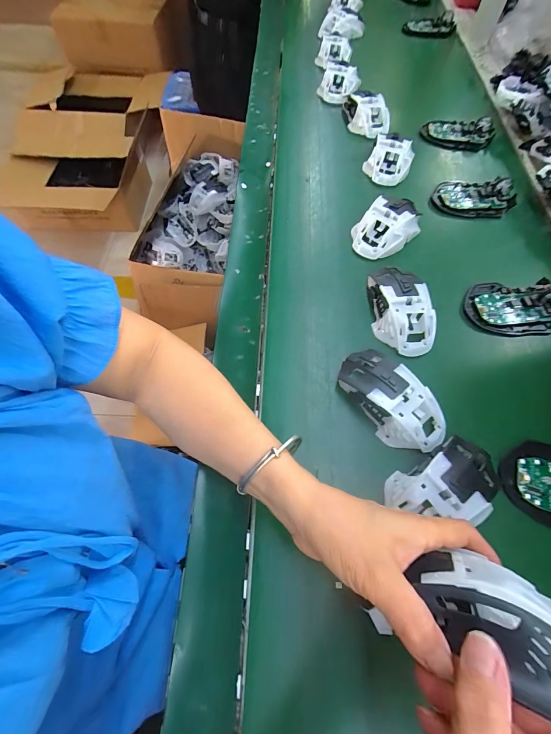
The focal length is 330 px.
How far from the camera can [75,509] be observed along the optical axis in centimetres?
21.5

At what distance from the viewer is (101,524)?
0.238 metres

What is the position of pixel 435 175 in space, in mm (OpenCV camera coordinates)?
(244, -293, 500)

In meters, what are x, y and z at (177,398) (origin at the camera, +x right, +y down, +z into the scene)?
(-0.083, 0.026, 0.278)

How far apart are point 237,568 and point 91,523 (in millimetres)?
123

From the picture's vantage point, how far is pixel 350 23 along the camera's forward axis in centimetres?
65.8

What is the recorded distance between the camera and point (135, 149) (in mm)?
1400

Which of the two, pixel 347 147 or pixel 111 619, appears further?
pixel 347 147

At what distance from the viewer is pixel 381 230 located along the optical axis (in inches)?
16.50

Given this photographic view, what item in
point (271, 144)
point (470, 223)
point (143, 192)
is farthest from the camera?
point (143, 192)

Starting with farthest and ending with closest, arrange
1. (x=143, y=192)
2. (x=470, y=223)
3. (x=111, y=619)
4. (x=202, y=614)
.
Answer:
(x=143, y=192), (x=470, y=223), (x=202, y=614), (x=111, y=619)

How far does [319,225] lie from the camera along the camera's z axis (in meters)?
0.461

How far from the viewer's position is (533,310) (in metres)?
0.381

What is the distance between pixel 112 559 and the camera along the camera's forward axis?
0.794ft

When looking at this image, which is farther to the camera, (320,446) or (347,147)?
(347,147)

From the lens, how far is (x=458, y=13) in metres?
0.721

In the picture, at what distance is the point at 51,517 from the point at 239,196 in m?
0.451

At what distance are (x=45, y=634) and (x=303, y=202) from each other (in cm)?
51.9

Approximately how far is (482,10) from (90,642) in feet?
3.870

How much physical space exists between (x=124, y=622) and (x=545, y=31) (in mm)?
1074

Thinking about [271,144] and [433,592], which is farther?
[271,144]

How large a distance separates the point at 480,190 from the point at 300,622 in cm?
58.8

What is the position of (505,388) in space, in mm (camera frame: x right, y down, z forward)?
(337, 31, 479)
